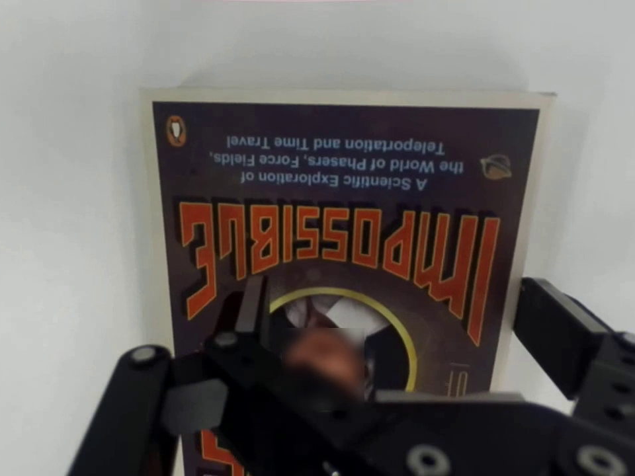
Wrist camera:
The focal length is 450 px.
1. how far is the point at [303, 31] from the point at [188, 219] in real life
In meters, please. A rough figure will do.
Close to 0.08m.
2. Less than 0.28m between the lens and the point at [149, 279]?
Yes.
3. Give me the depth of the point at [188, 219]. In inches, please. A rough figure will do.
7in.
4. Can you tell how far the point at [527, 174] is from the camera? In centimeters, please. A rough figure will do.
Maybe 16cm.
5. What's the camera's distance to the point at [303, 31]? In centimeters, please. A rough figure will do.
15cm or so.
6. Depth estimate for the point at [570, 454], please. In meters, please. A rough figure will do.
Depth: 0.07m.
